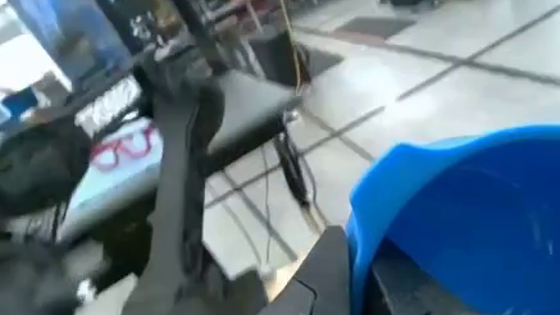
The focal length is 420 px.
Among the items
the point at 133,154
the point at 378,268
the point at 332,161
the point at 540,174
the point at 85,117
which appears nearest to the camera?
the point at 378,268

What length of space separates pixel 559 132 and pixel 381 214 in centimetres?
4.0

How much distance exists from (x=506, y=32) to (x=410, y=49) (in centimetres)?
85.7

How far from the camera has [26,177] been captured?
0.918 ft

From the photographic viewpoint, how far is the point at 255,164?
10.266 ft

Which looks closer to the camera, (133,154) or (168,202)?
(168,202)

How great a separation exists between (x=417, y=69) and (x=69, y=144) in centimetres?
345.4

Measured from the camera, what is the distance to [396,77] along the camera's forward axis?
3486 millimetres

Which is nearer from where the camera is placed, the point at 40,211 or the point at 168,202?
the point at 40,211

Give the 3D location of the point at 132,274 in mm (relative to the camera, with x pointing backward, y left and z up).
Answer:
(-744, 259, -208)

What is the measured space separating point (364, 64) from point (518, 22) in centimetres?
135.0

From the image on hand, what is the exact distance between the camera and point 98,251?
2.343 feet

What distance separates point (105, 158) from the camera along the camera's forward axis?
92.2cm

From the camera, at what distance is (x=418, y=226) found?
12.0cm

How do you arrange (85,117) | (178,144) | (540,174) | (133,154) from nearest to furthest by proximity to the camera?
1. (540,174)
2. (85,117)
3. (178,144)
4. (133,154)

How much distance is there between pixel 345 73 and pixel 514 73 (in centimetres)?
161.8

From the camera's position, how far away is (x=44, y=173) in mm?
291

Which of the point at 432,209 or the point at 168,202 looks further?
the point at 168,202

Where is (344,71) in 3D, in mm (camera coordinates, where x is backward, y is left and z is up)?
(-4154, -642, 853)

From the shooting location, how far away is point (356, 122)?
3.162m

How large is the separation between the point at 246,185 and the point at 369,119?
41.31 inches

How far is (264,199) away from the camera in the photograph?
104.09 inches

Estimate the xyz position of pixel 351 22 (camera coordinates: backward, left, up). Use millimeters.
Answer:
(-5169, -892, 1659)
